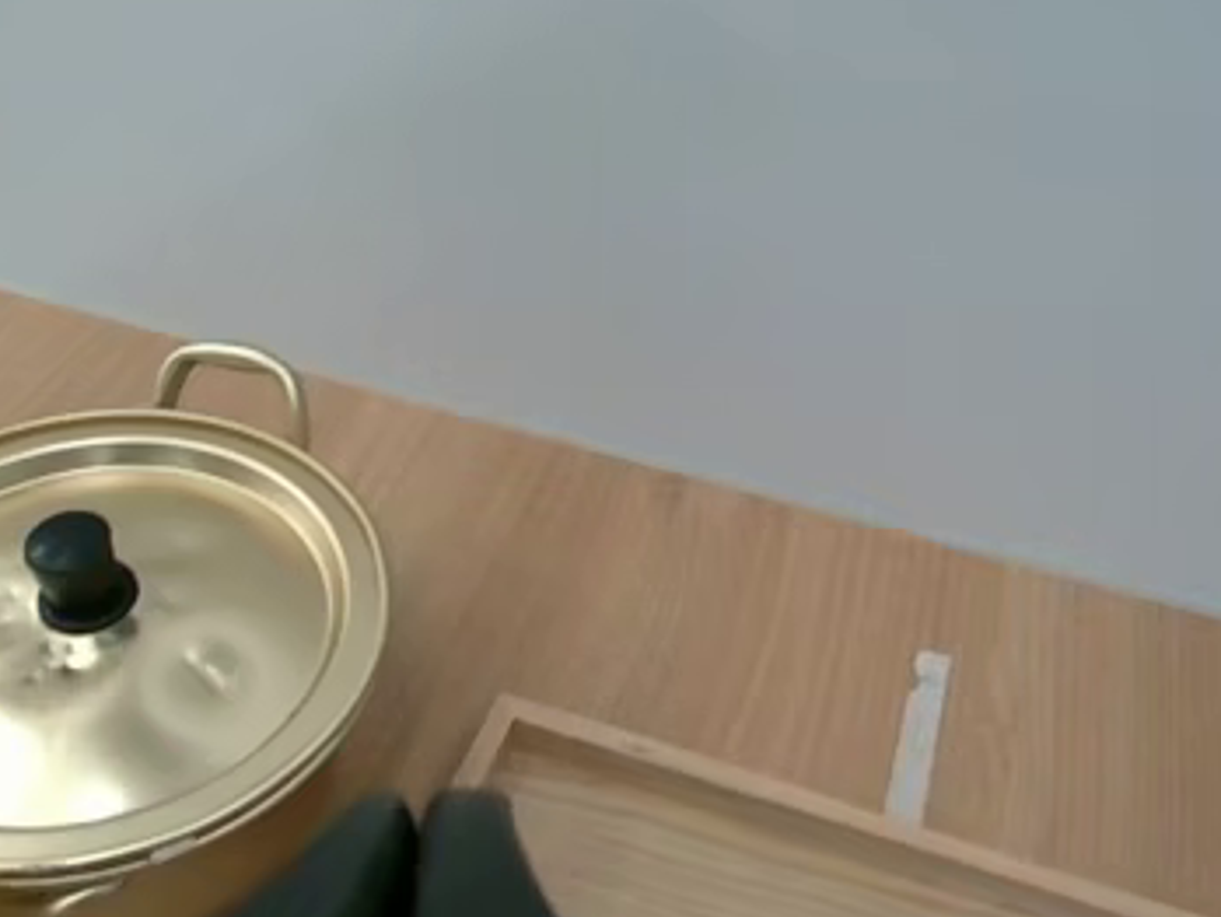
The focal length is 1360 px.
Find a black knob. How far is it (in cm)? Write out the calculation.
Location: (85, 579)
Opposite edges: (49, 518), (104, 628)
Apparent size = sqrt((104 - 49)^2 + (628 - 518)^2) = 123 px
True size: about 3.3 cm
Depth = focal length * true size / apparent size = 1360 * 3.3 / 123 = 36.5 cm
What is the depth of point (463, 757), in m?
0.437
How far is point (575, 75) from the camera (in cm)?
44.7
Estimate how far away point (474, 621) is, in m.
0.480
